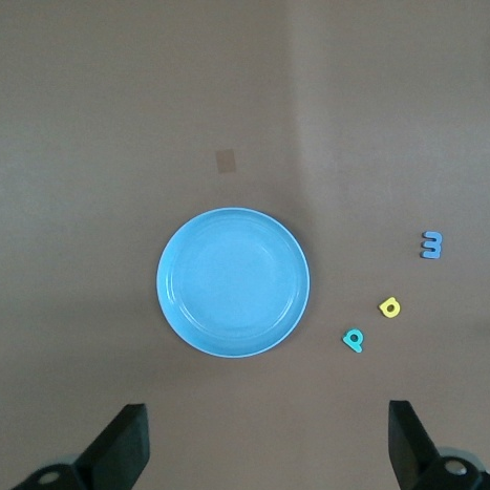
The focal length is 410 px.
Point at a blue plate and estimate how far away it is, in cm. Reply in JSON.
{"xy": [233, 270], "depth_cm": 54.8}
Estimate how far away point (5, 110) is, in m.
0.520
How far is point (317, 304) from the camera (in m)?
0.563
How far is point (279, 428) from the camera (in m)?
0.575
